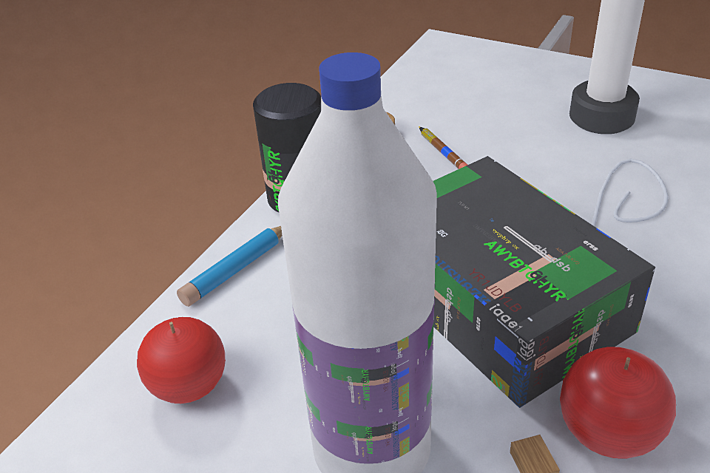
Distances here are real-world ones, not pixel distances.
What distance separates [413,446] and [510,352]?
106 millimetres

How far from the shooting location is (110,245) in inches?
75.94

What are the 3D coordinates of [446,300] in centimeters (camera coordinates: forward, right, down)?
(62.3, 7.4, 5.2)

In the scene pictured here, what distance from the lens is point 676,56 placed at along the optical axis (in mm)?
2540

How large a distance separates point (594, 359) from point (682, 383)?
0.370ft

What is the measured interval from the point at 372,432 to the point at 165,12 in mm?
2814

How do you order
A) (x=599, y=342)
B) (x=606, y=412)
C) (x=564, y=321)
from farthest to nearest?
1. (x=599, y=342)
2. (x=564, y=321)
3. (x=606, y=412)

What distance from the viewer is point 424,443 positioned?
0.536m

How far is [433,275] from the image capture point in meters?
0.450

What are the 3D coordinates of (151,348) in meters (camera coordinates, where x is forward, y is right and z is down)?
(0.581, -0.153, 0.085)

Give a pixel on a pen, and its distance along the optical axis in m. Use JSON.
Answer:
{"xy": [442, 148], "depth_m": 0.857}

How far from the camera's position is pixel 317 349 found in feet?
1.501

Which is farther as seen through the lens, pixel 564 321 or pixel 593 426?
pixel 564 321

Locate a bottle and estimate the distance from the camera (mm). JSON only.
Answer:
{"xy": [362, 278], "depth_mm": 407}

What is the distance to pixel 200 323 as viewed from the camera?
1.974 ft

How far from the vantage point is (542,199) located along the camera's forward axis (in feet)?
2.197

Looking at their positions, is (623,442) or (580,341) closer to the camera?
(623,442)

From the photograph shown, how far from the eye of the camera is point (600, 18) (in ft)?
2.701

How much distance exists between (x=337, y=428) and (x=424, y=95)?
565 mm
